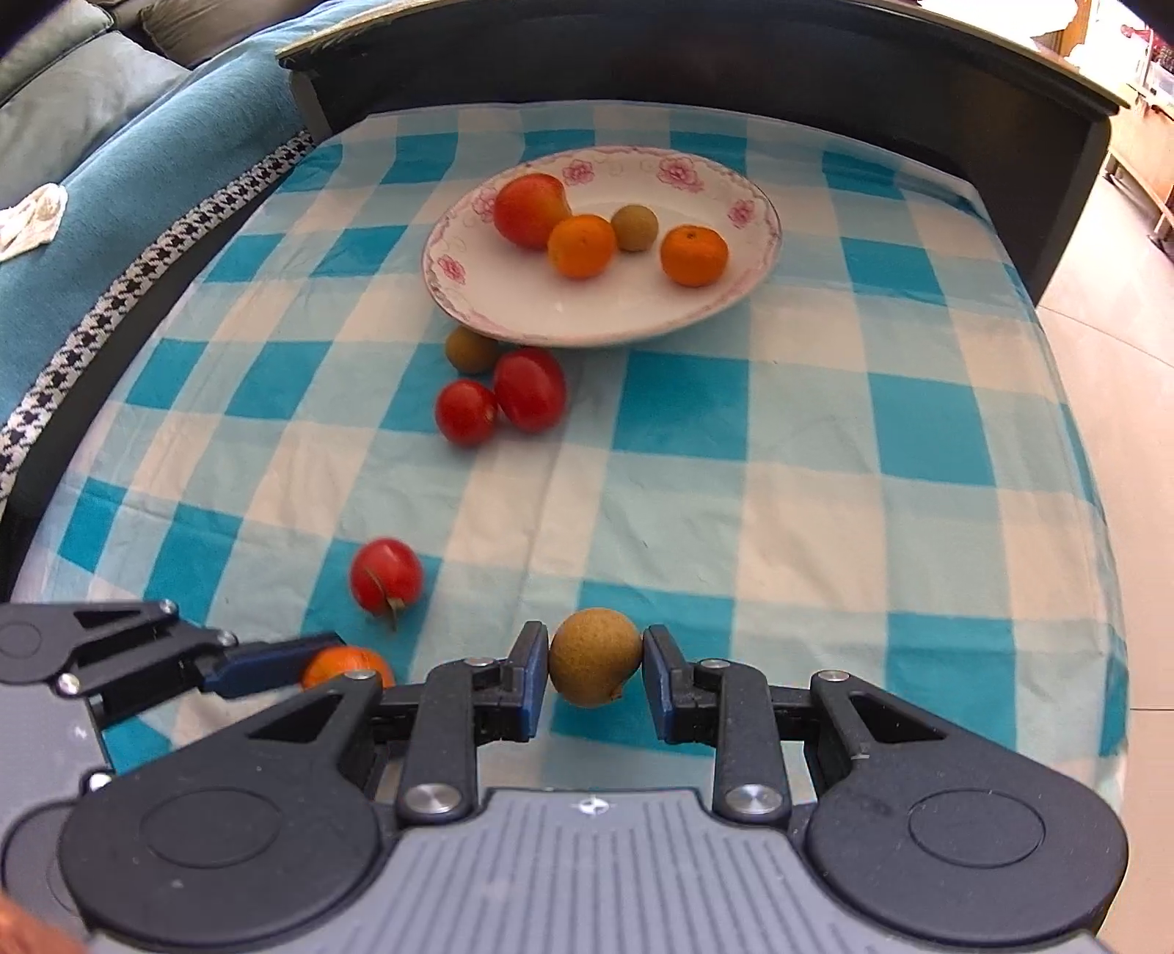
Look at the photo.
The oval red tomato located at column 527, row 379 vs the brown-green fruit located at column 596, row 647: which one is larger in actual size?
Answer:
oval red tomato
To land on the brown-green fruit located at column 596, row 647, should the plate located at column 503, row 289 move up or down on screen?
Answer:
down
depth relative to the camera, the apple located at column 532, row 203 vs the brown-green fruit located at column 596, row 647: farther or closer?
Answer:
farther
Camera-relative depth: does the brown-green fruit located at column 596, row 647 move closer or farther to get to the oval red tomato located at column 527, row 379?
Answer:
farther
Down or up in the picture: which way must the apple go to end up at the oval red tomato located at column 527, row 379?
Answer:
down
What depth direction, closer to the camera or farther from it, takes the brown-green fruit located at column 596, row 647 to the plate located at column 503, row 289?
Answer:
farther
